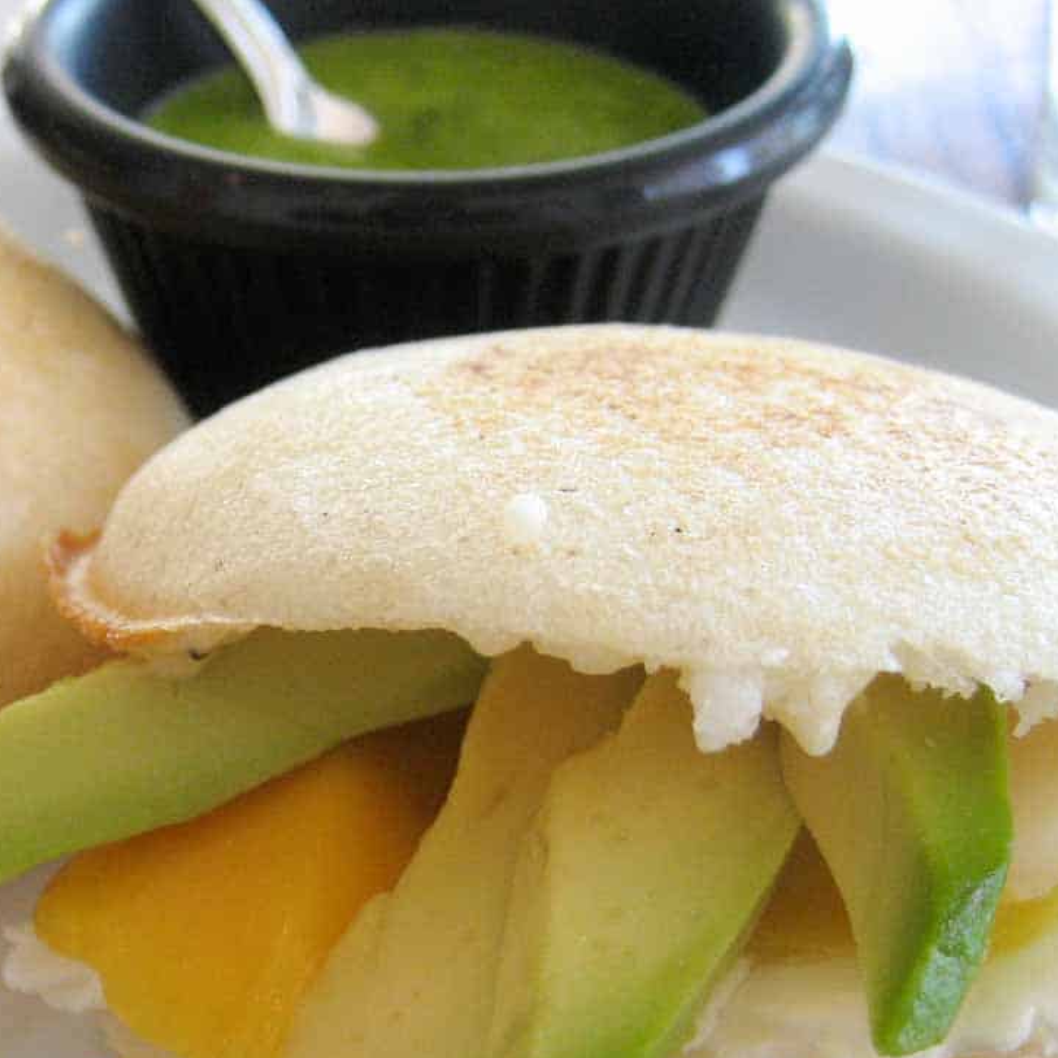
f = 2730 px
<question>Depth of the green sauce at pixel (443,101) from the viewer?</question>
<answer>Around 31.4 cm.</answer>
